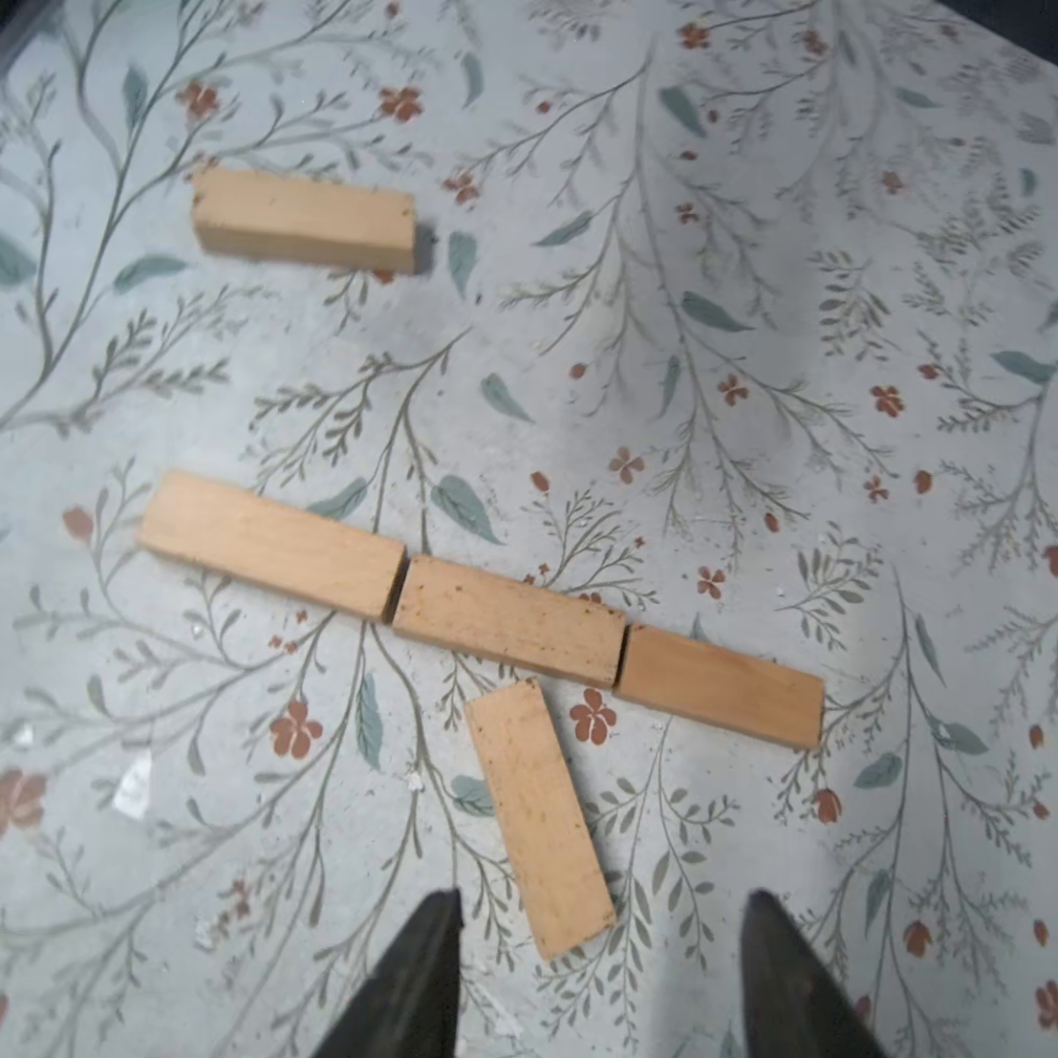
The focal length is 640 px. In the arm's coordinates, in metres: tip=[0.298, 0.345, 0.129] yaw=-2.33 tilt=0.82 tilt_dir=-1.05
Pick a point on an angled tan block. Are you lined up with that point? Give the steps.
Angled tan block: pixel (539, 820)
Spot straight below the gripper: (505, 856)
Offset right in the image ≈ 0.009 m
Offset up in the image ≈ 0.009 m
Image right, in the arm's axes = (cos(yaw), sin(yaw)) = (cos(-2.33), sin(-2.33)) = (-0.688, -0.725)
Image up, in the arm's axes = (-sin(yaw), cos(yaw)) = (0.725, -0.688)
Move = offset right × image right + offset up × image up = 0.009 × (-0.688, -0.725) + 0.009 × (0.725, -0.688) = (0.000, -0.013) m
Goal = tip + move = (0.298, 0.345) + (0.000, -0.013) = (0.298, 0.332) m
Length of the move = √(0.000² + (-0.013)²) = 0.013 m
Lined up (within 0.02 m)? 0.013 < 0.02, so yes
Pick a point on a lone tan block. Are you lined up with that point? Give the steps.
Lone tan block: pixel (304, 220)
Spot straight below the gripper: (505, 856)
Offset right in the image ≈ -0.086 m
Offset up in the image ≈ 0.205 m
Image right, in the arm's axes = (cos(yaw), sin(yaw)) = (cos(-2.33), sin(-2.33)) = (-0.688, -0.725)
Image up, in the arm's axes = (-sin(yaw), cos(yaw)) = (0.725, -0.688)
Move = offset right × image right + offset up × image up = -0.086 × (-0.688, -0.725) + 0.205 × (0.725, -0.688) = (0.208, -0.079) m
Goal = tip + move = (0.298, 0.345) + (0.208, -0.079) = (0.506, 0.266) m
Length of the move = √(0.208² + (-0.079)²) = 0.222 m
Lined up (within 0.02 m)? 0.222 ≥ 0.02, so no
